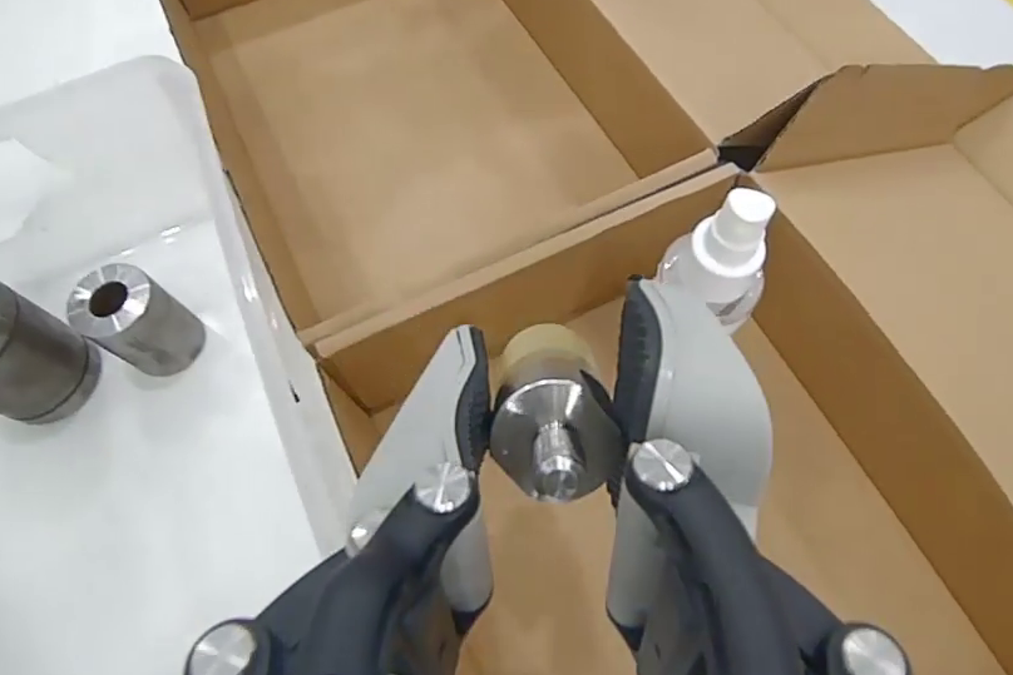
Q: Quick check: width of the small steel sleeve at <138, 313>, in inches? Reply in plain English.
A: The small steel sleeve at <138, 313> has a width of 1.5 in.
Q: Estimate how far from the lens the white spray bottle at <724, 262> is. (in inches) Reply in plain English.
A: The white spray bottle at <724, 262> lies at roughly 7.9 in from the camera.
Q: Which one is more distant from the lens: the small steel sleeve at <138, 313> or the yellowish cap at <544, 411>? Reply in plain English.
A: Of the small steel sleeve at <138, 313> and the yellowish cap at <544, 411>, the one farther from the camera is the small steel sleeve.
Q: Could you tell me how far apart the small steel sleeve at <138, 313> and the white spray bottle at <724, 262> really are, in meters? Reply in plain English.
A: Measured point to point, the small steel sleeve at <138, 313> and the white spray bottle at <724, 262> are 0.253 m apart.
